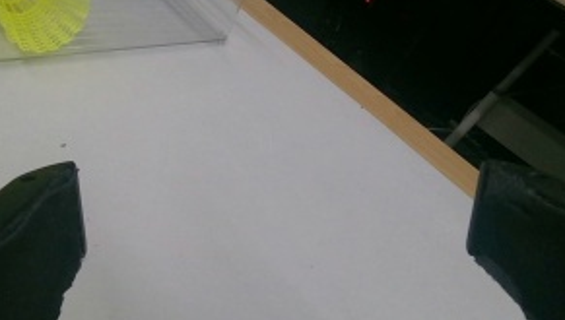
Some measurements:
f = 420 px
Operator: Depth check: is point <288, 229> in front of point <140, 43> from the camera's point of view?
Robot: yes
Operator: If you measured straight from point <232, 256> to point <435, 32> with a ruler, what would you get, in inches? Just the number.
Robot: 58.3
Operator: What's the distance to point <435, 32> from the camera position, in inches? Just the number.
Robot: 59.5
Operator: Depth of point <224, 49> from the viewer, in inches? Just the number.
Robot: 15.3
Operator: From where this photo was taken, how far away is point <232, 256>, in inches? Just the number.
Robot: 9.2
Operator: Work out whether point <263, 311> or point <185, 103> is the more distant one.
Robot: point <185, 103>
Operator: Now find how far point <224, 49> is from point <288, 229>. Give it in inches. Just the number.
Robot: 7.8
